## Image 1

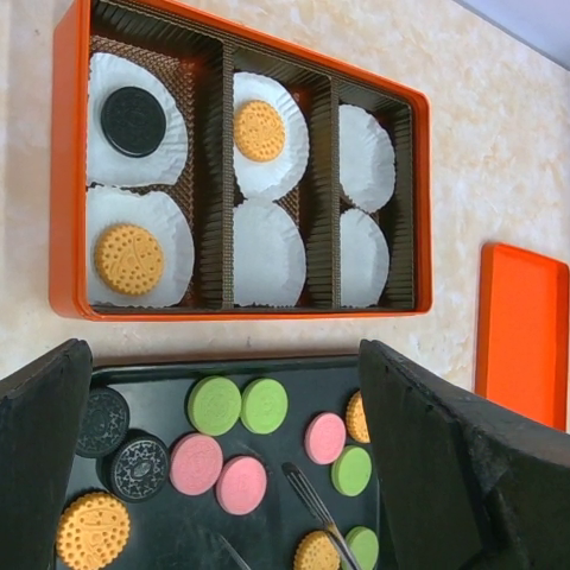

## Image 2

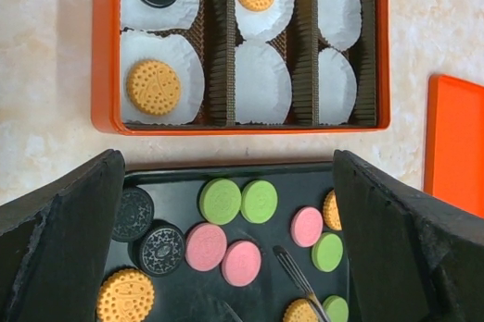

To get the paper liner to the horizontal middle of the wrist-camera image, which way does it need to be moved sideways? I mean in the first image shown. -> Right
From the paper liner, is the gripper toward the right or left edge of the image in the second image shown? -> Right
